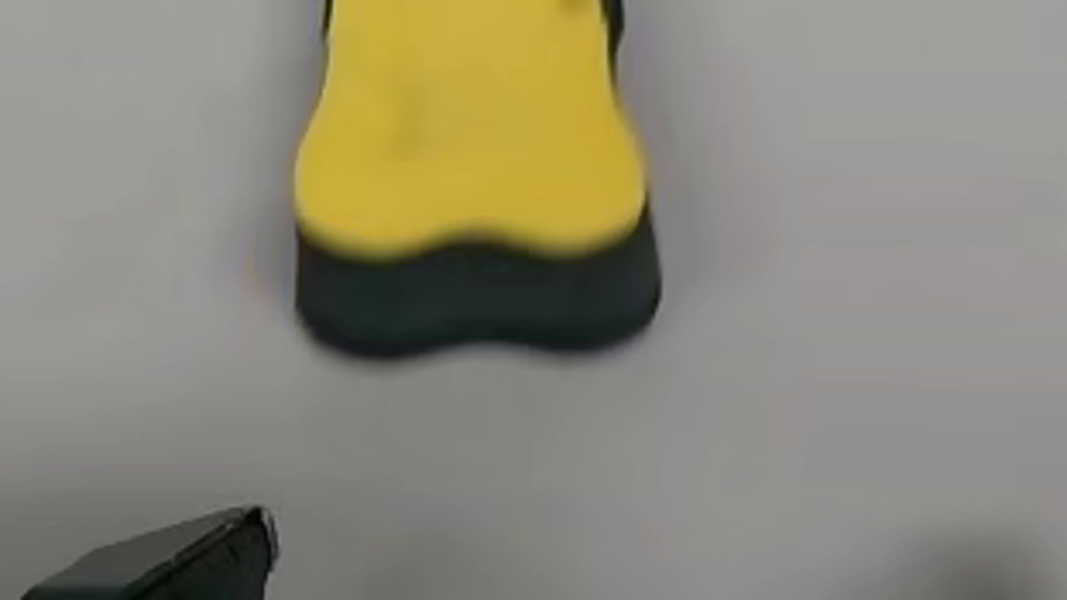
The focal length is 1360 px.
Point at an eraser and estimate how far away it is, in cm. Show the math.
Position in the image: (471, 97)
Edge pixels: (314, 106), (622, 96)
Size in the image = sqrt((622 - 314)**2 + (106 - 96)**2) = 308 px
True size ~ 3.3 cm
Distance = focal length * true size / size in the image = 1360 * 3.3 / 308 = 14.6 cm
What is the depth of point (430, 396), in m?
0.140
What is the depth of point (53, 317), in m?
0.147
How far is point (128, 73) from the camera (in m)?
0.168
